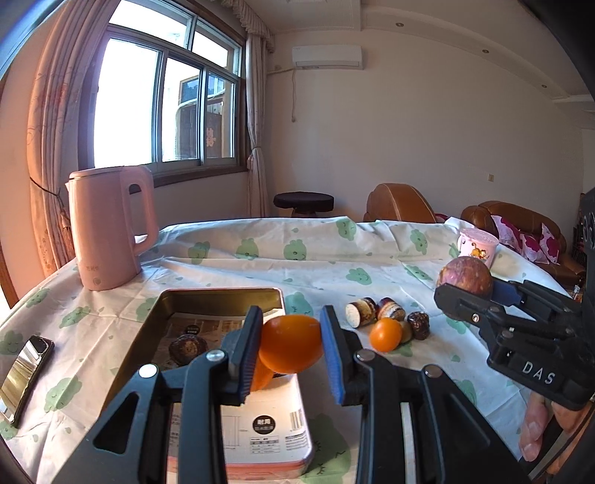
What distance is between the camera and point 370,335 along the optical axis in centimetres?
22.5

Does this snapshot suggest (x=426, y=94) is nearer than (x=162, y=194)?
No

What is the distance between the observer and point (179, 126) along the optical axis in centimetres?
137.5

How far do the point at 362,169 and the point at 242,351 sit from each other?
2.54 meters

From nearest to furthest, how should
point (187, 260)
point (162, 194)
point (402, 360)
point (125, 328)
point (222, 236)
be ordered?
point (402, 360) → point (125, 328) → point (187, 260) → point (222, 236) → point (162, 194)

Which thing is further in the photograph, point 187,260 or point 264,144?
point 264,144

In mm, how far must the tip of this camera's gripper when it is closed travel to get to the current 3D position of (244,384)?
64

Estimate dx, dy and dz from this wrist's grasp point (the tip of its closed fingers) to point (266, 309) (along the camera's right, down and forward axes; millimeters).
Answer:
(-30, 32, 143)

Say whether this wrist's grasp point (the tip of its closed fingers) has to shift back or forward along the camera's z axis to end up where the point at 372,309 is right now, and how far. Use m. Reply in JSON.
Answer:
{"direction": "forward", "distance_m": 0.126}

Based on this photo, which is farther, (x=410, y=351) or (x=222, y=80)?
(x=222, y=80)

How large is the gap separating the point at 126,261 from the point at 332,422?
0.41 metres

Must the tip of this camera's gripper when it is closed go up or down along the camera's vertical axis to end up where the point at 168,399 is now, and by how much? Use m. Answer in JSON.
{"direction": "down", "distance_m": 0.018}

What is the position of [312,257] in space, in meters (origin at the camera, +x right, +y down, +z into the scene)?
(0.042, 0.005, 0.438)

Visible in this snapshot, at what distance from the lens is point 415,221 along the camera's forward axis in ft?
3.92

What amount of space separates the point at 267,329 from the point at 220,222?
1.289 feet

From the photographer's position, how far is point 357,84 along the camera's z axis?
6.290ft

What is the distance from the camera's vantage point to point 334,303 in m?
0.30

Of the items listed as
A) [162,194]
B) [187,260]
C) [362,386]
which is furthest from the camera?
[162,194]

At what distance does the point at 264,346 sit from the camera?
4.24 inches

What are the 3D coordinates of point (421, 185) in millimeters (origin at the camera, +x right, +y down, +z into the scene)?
(1464, -775, 2164)

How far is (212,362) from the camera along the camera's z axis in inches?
2.81

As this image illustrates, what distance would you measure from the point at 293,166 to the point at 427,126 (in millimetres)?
1639

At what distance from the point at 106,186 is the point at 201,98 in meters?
1.71

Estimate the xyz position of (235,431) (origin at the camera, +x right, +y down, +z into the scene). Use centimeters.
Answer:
(-4.4, 14.0, 13.6)

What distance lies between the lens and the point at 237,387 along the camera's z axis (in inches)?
2.60

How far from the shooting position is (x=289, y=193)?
7.575 feet

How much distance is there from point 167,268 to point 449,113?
9.595ft
